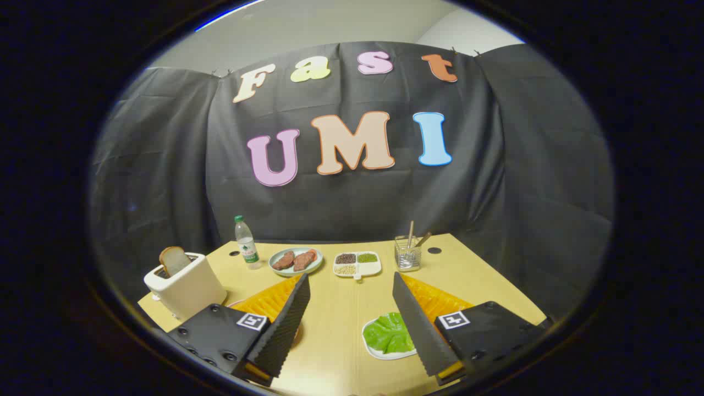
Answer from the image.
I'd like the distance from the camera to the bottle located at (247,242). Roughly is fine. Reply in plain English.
The bottle located at (247,242) sits about 56 cm away.
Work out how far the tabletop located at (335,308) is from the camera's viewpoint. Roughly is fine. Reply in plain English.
The camera is 40 cm from the tabletop located at (335,308).
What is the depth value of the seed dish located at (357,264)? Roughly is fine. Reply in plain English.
60 cm.
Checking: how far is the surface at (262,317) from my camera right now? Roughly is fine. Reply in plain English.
That's 6 cm.
